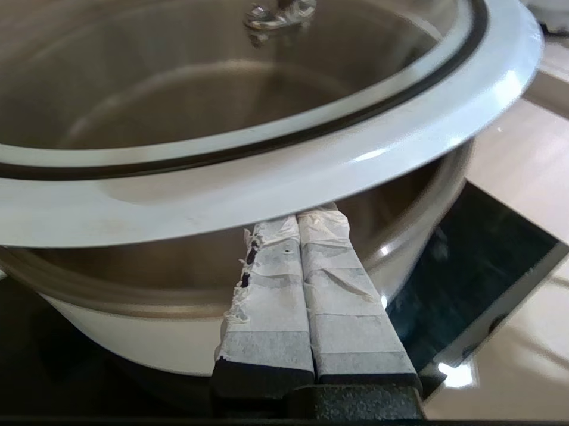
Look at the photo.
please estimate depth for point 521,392 I'd estimate 9.7 inches.
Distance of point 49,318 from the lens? Looks like 10.6 inches.
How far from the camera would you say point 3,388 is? Depth: 9.4 inches.
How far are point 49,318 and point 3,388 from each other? Around 2.0 inches.
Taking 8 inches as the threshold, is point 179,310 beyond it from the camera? No
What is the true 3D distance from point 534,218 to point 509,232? Roughly 1.2 inches.
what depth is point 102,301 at The camera is 6.0 inches from point 102,301.
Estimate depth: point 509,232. Around 12.8 inches.
